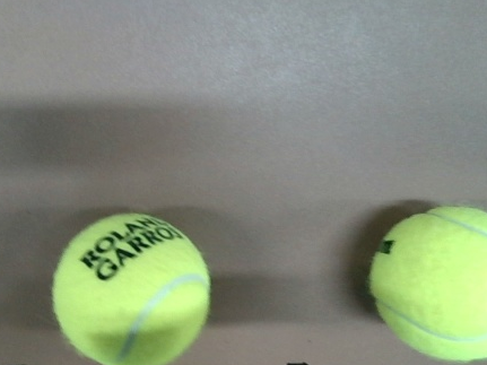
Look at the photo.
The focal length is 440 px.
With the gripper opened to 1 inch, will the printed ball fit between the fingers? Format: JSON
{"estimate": false}
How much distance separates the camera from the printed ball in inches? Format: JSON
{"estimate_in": 6.5}
